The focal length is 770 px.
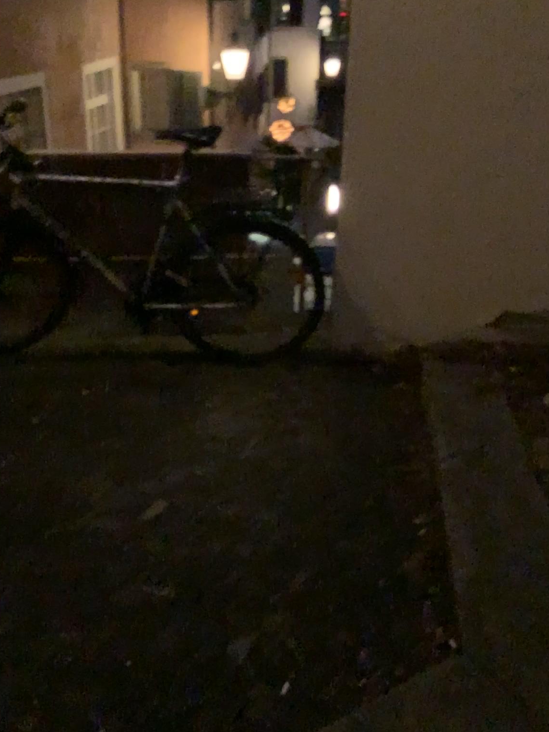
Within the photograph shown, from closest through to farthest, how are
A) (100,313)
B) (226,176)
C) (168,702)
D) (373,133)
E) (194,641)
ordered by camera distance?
1. (168,702)
2. (194,641)
3. (373,133)
4. (226,176)
5. (100,313)

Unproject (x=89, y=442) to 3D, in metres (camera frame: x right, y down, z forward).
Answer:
(-0.70, 0.29, 2.90)

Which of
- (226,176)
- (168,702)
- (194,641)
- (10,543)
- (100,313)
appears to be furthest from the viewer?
(100,313)

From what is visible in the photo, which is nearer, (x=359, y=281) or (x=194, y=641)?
(x=194, y=641)

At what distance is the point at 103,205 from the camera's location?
3.35 metres

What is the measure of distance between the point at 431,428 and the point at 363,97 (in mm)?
1323

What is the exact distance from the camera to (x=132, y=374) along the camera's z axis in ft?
11.2

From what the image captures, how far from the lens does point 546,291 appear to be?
131 inches

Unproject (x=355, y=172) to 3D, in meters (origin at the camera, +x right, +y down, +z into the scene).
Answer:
(0.34, -0.80, 3.19)

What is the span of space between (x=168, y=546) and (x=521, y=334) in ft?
6.21

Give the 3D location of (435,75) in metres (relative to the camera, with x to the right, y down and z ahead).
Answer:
(0.62, -1.13, 3.00)

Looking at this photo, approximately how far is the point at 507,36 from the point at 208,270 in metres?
1.51

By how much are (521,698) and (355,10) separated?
7.94ft

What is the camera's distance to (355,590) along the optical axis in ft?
7.19

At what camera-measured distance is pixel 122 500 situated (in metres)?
2.57

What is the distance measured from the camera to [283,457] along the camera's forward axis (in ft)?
9.34

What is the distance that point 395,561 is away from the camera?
2293 mm

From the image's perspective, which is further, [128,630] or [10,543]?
[10,543]

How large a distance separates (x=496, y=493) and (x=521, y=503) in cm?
9

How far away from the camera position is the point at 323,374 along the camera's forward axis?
345 cm

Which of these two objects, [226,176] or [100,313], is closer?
[226,176]

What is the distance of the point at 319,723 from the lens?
1.79m

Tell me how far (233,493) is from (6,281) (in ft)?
5.25
